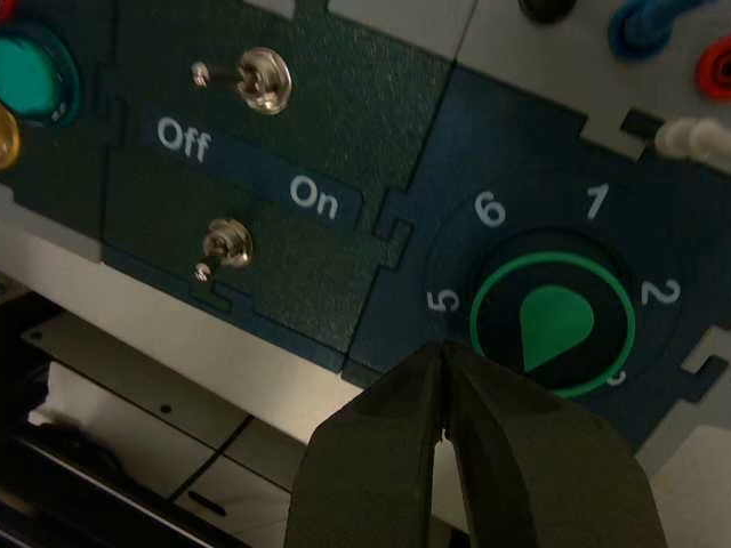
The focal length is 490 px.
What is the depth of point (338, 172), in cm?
14.5
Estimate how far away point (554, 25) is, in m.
0.12
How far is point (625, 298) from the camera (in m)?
0.12
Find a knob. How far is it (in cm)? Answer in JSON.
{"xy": [226, 244], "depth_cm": 15.6}
